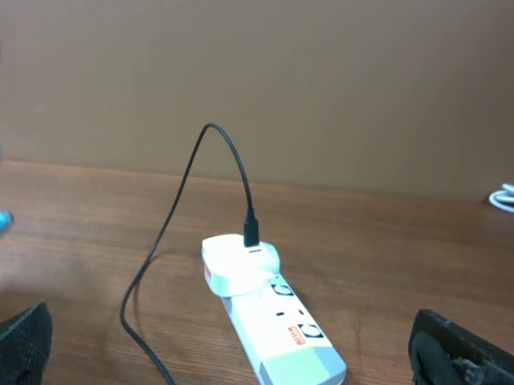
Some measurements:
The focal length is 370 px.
Would moving the gripper 83 millimetres in its pointing direction leave it still before the white power strip at (x=297, y=363)? (Y/N)
Answer: Y
Which way must you shift to be aligned with the white power strip at (x=297, y=363): left or right?
Answer: Right.
